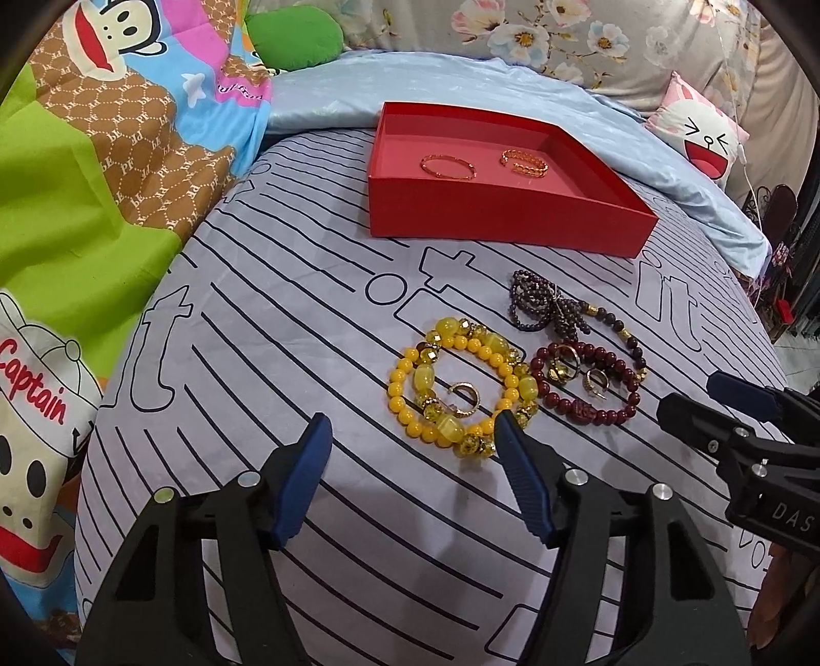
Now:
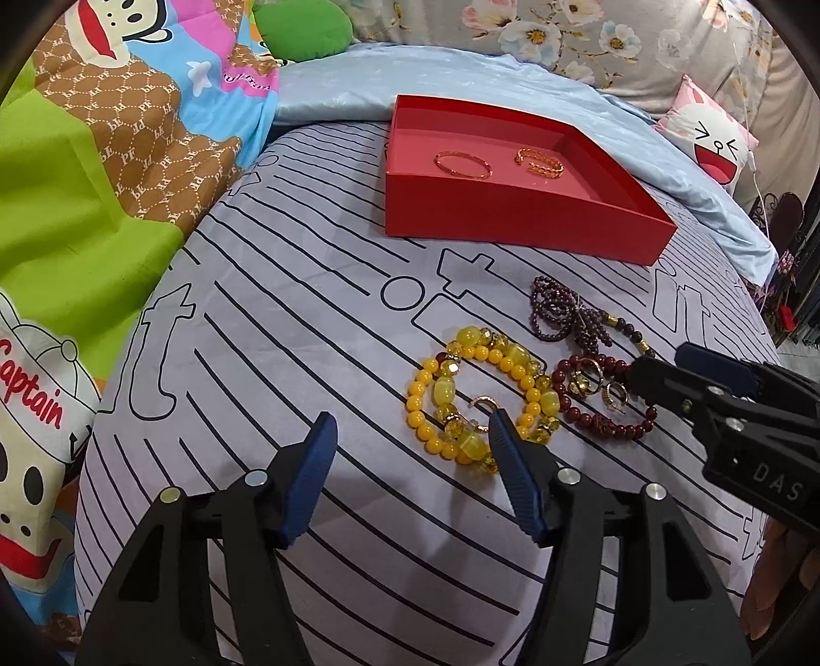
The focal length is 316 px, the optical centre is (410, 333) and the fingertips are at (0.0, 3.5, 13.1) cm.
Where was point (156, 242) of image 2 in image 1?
[155, 247]
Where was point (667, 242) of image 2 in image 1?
[650, 234]
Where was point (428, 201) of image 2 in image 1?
[410, 202]
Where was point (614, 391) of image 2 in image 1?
[595, 378]
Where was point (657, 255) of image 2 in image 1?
[641, 248]
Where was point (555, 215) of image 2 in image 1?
[538, 212]
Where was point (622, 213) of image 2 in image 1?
[606, 208]
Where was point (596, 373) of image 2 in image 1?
[574, 359]
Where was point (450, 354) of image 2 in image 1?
[429, 343]
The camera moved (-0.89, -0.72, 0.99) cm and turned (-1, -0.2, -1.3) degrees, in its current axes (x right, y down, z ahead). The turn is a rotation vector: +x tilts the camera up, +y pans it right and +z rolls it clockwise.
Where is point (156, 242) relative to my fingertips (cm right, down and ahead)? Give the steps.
In image 1: (155, 247)
Lens distortion: too large to triangulate
Depth by eye ≈ 18.5 cm
Right of the camera ≈ -20.4 cm
Down from the camera ≈ -7.3 cm
From the fingertips = (right, down, depth) − fingertips = (-20.4, -7.3, 18.5) − (0.0, 3.5, 13.1) = (-20.4, -10.8, 5.4) cm
Between the fingers? no
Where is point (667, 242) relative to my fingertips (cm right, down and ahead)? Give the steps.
In image 1: (650, 234)
Lens distortion: too large to triangulate
Depth by eye ≈ 19.3 cm
Right of the camera ≈ 21.8 cm
Down from the camera ≈ -7.7 cm
From the fingertips = (right, down, depth) − fingertips = (21.8, -7.7, 19.3) − (0.0, 3.5, 13.1) = (21.8, -11.2, 6.2) cm
Between the fingers? no
